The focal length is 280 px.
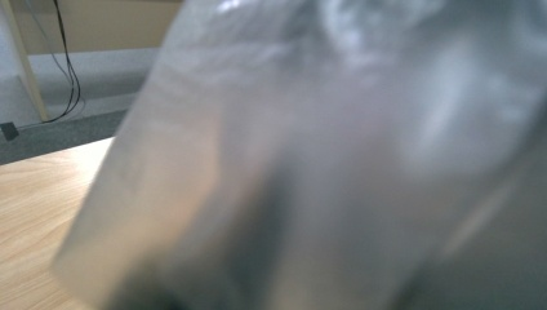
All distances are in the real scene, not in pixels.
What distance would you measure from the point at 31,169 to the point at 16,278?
0.15 metres

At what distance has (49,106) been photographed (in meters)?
1.45

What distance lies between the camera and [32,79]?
1288 millimetres

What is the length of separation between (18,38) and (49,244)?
50.80 inches

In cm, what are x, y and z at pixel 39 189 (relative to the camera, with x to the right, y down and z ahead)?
(-27.1, 3.9, 32.1)

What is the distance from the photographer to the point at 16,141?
122.8 cm

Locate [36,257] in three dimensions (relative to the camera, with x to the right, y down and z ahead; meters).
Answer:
(-0.224, 0.097, 0.263)

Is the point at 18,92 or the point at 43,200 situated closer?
the point at 43,200

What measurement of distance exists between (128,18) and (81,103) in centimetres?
55.0

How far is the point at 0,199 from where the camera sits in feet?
0.99

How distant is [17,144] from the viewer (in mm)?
1216

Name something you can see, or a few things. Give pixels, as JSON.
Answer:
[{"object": "film", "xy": [336, 155]}]

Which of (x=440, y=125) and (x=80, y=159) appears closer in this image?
(x=440, y=125)

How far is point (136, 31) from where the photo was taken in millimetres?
1411

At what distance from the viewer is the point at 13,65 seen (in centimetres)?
167.7

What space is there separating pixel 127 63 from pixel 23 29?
0.91 metres

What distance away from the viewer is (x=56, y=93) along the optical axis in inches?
56.40

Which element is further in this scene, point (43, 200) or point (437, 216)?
point (43, 200)
